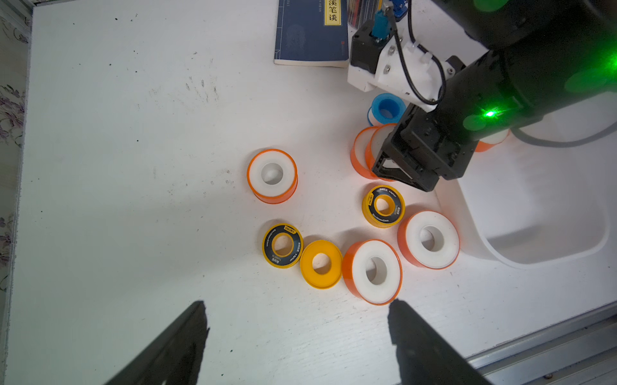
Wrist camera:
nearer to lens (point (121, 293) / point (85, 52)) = point (121, 293)
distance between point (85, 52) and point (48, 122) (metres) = 0.133
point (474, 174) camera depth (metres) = 0.327
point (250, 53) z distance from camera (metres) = 0.385
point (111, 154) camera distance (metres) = 0.328
